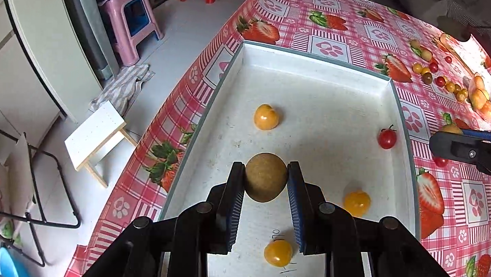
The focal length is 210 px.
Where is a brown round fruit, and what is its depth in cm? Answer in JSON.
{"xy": [265, 177], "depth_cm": 10.6}
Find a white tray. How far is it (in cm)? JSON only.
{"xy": [318, 71], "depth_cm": 26.9}
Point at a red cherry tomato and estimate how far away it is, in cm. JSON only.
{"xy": [387, 138], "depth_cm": 20.6}
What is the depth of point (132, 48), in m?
1.073
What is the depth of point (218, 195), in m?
0.092
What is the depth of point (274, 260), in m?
0.124
